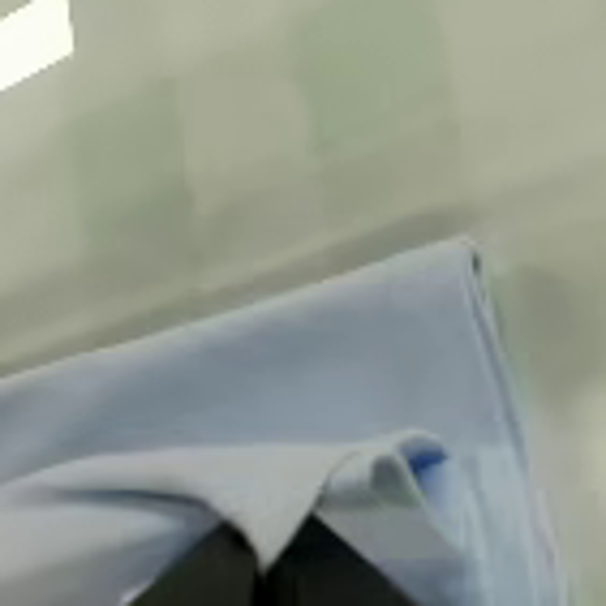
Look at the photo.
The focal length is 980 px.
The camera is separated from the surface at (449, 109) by 24.2 cm.
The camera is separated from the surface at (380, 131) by 25.0 cm.
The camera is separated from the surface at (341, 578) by 15.3 cm.
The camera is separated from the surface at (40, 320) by 29.6 cm.
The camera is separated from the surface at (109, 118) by 29.1 cm.
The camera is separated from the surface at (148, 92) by 28.5 cm.
